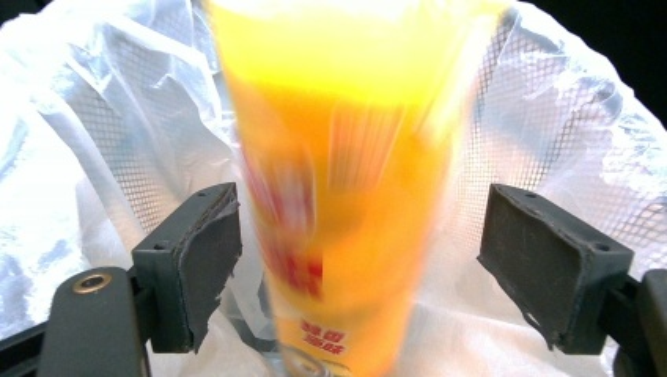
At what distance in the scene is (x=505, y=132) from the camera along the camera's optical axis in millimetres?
177

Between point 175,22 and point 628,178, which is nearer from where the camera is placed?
point 628,178

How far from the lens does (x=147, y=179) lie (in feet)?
0.545

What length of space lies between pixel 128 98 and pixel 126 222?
0.054 metres

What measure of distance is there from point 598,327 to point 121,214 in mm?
161

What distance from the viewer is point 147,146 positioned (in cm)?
16.3

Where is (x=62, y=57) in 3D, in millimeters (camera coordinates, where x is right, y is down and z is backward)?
(-100, -48, -124)

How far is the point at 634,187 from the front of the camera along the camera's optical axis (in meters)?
0.126

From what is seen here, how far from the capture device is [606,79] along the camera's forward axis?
0.143m

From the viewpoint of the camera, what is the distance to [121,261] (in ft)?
0.403

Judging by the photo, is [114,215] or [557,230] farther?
[114,215]

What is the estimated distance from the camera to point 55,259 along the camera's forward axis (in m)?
0.098

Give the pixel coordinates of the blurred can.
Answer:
(346, 195)

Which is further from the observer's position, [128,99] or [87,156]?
[128,99]

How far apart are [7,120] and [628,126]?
22.0 centimetres

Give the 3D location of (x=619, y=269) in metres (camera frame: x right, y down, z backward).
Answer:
(0.056, 0.016, -0.066)

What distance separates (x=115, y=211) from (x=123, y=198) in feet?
0.039

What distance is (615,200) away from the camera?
0.127 meters
